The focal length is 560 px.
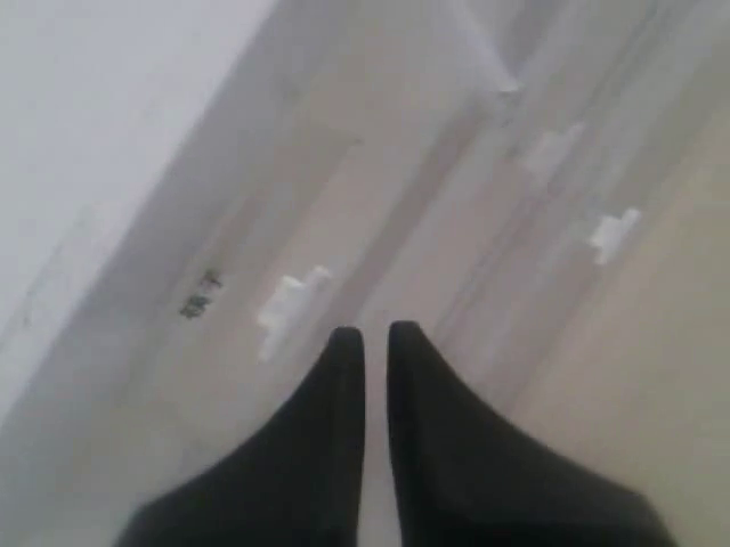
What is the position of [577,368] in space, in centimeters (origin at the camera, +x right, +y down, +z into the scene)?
(10.7, 6.0, 28.0)

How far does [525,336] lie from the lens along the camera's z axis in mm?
300

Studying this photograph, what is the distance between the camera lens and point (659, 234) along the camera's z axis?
28.5cm

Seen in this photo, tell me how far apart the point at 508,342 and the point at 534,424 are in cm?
4.4

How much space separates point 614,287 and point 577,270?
2.0 centimetres

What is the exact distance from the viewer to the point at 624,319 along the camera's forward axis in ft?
0.913

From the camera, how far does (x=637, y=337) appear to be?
0.893 feet

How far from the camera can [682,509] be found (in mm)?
239

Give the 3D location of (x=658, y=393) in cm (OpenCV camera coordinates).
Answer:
(13.5, 6.6, 25.8)

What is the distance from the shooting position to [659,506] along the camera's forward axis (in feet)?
0.797

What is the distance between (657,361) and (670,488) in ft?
0.179

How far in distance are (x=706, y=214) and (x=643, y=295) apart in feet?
0.165

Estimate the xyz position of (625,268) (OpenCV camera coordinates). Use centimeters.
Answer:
(13.3, 1.0, 28.7)

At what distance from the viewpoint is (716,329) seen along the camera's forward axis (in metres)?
0.257

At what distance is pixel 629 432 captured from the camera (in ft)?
0.849

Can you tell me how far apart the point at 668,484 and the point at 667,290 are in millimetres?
88

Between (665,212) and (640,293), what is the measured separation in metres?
0.045

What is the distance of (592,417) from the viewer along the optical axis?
0.268 m
